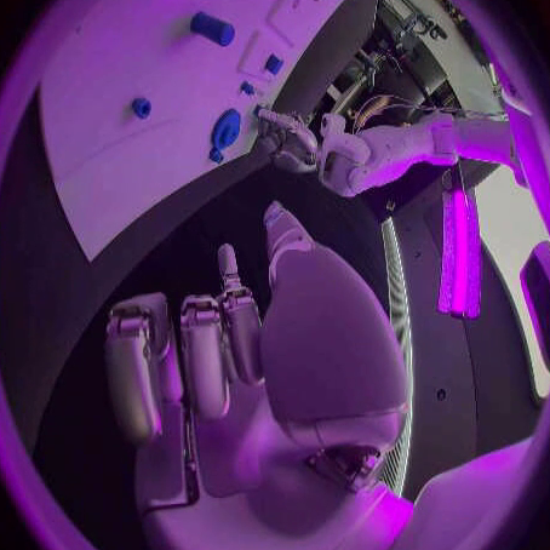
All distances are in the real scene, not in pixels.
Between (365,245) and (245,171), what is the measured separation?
162.7cm

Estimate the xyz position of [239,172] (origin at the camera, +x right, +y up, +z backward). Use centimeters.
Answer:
(-10.5, 24.3, -44.1)

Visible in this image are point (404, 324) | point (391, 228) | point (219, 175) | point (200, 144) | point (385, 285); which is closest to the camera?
point (200, 144)

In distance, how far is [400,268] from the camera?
166.2 centimetres

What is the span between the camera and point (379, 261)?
1777 millimetres

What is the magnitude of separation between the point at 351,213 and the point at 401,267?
825 mm

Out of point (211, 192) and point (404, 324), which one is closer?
point (211, 192)

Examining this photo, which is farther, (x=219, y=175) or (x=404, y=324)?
(x=404, y=324)

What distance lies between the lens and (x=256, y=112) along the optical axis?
26.5cm

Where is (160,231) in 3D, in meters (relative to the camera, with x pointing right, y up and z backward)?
(-0.219, 0.067, -0.263)

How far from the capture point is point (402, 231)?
6.308 ft

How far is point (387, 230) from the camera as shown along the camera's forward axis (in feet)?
7.082

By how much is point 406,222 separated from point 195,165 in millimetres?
2773

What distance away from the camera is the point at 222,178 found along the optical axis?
370mm

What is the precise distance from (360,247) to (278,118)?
1.596 metres

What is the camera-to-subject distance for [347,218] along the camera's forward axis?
163.4cm

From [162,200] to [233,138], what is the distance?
5.60 inches

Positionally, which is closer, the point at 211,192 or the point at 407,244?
the point at 211,192

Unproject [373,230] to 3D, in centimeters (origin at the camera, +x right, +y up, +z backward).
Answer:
(138.8, 50.4, -202.1)

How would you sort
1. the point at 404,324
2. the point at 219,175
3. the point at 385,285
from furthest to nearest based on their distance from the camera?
the point at 385,285, the point at 404,324, the point at 219,175

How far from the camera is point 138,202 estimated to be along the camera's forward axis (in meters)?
0.160

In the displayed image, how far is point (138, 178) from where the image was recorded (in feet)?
0.447

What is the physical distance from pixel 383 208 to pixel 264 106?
258.9 cm
